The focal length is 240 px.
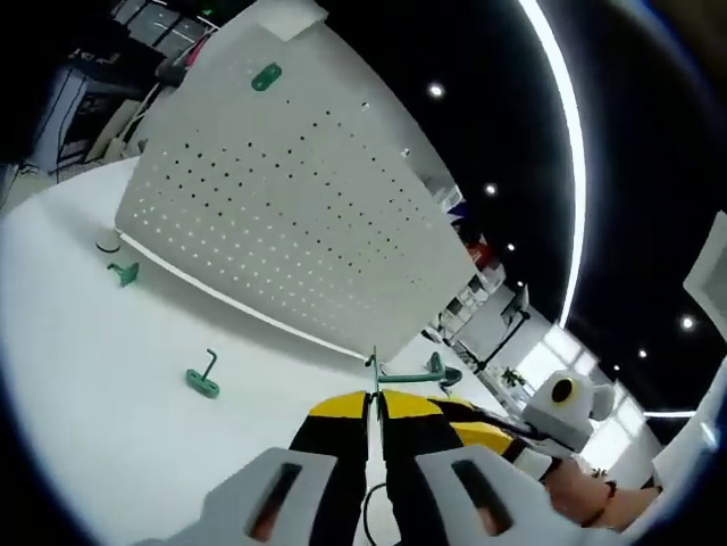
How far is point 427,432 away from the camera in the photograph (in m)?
0.065

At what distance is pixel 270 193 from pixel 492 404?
164.7cm

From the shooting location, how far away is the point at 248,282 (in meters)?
0.361

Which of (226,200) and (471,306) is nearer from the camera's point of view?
(226,200)

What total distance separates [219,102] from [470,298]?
475.8 centimetres

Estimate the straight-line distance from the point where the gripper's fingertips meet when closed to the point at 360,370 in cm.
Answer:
44.0

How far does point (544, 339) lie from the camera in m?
4.505

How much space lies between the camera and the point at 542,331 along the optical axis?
460.6 cm

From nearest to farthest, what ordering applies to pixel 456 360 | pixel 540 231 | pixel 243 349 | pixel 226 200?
pixel 226 200, pixel 243 349, pixel 456 360, pixel 540 231

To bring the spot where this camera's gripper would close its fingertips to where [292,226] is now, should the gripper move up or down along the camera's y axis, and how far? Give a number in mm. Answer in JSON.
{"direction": "up", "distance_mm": 129}

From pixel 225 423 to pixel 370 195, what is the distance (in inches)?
14.84

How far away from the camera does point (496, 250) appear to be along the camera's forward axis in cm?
469.5

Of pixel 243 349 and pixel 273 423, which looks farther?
pixel 243 349

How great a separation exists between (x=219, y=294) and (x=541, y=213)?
12.387 ft

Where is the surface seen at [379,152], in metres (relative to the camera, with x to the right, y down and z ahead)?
(0.016, -0.196, 0.338)

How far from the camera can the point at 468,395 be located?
3.451ft

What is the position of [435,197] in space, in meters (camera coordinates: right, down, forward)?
(0.778, -0.955, 2.640)

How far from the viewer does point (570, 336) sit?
4164 millimetres

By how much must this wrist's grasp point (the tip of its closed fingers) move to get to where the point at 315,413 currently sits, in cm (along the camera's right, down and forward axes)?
(-1.9, 0.3, -4.1)

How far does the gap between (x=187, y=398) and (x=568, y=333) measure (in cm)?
654.6

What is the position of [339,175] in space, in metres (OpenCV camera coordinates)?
(-0.045, -0.154, 0.335)

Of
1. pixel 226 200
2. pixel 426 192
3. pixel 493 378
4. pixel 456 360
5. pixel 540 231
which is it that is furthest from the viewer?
pixel 540 231

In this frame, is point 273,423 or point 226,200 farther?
point 226,200

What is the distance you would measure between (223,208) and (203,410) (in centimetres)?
26.2

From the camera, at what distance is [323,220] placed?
1.189ft

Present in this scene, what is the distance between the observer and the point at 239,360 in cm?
28.4

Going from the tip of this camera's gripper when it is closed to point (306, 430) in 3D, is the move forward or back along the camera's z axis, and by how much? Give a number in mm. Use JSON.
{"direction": "back", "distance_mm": 56}
